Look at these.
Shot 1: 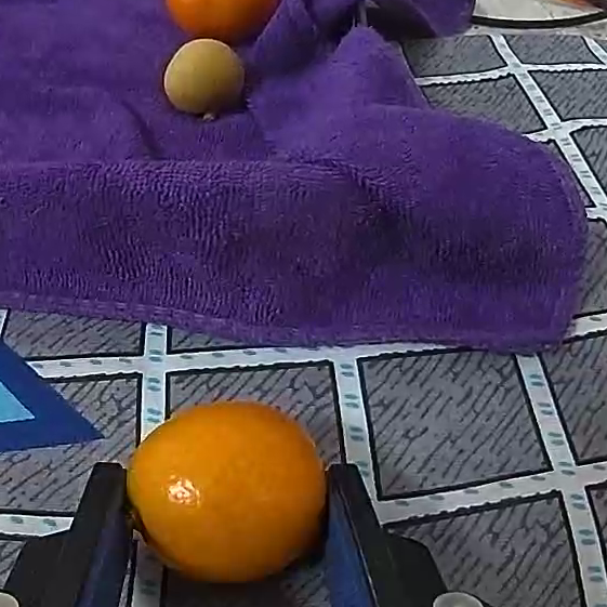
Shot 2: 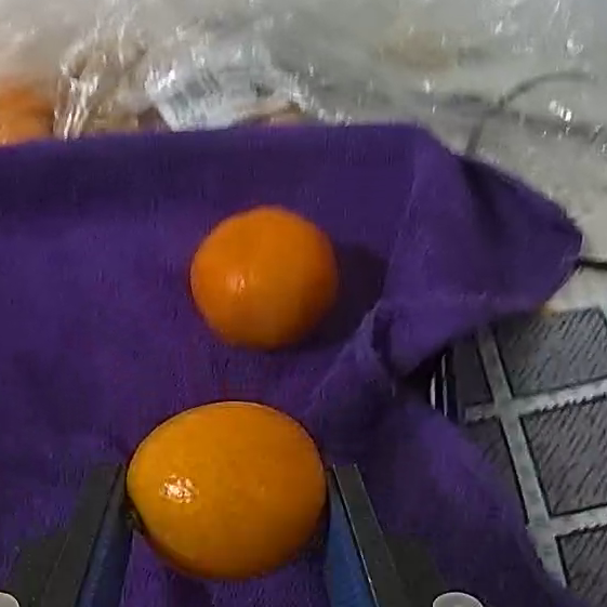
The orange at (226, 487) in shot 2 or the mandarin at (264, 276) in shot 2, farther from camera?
the mandarin
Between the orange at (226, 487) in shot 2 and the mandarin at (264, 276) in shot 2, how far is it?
Around 8.8 cm, point to point.
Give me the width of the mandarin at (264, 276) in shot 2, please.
Approximately 4.2 cm.
